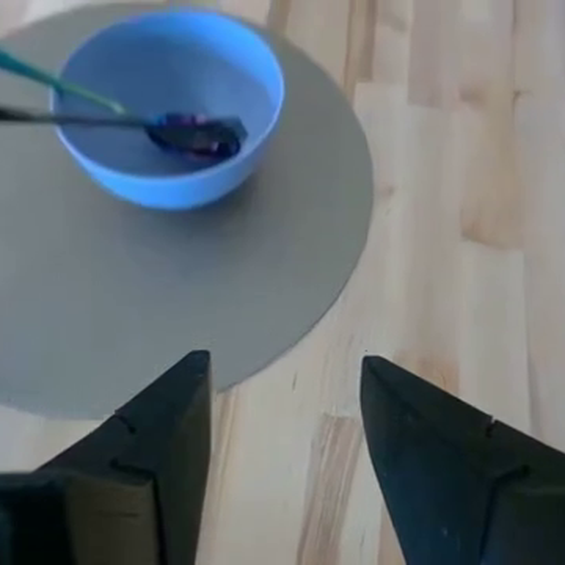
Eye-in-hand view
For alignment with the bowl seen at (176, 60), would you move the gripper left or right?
Left
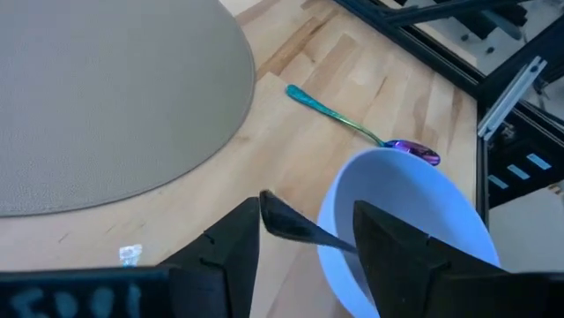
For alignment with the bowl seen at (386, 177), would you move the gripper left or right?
Right
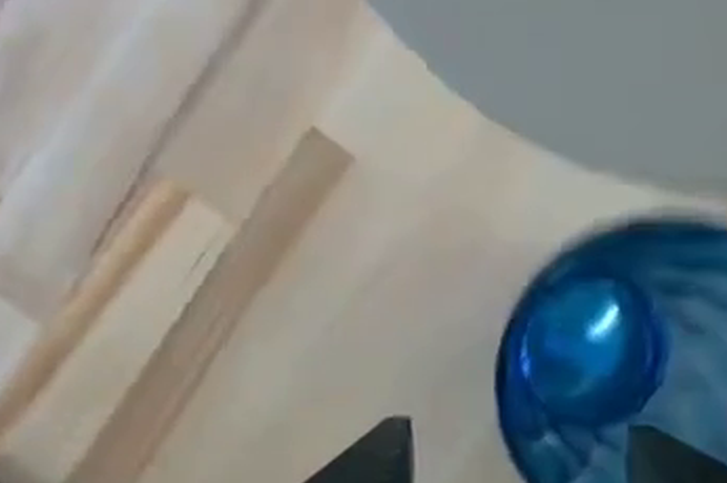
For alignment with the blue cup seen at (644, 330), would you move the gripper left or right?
Right
